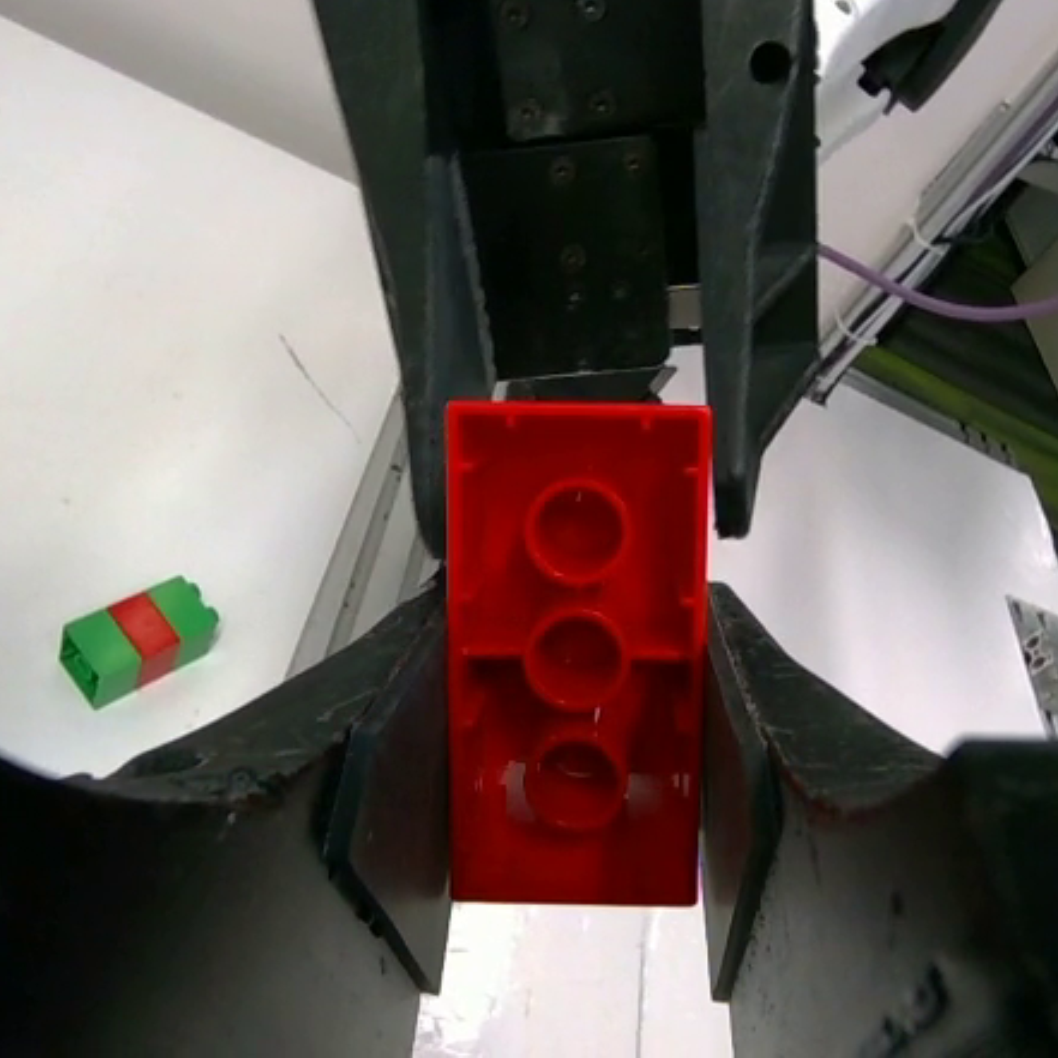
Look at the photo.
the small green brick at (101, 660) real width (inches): 1.2
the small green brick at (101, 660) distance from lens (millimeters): 415
